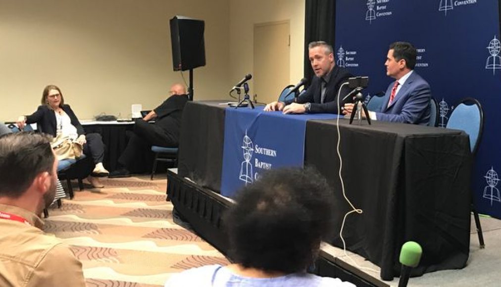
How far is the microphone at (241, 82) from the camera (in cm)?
415.6
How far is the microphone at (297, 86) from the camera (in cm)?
395.9
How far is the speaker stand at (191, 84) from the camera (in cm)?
636.7
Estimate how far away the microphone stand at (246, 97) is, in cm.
414.5
